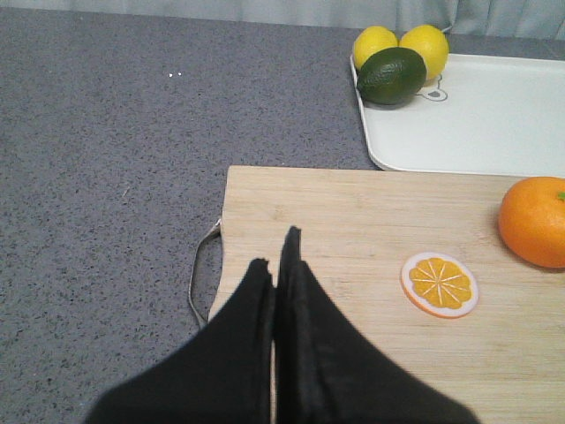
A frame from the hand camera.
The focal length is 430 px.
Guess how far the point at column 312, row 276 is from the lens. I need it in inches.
4.3in.
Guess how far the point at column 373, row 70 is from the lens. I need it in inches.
20.1in.
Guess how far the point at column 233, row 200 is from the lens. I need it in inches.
15.3in.
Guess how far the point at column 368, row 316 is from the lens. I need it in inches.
12.3in.
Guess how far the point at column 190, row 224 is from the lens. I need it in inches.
15.1in.
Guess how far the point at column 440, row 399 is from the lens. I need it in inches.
2.4in.
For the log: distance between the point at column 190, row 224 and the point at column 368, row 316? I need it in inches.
6.7in.
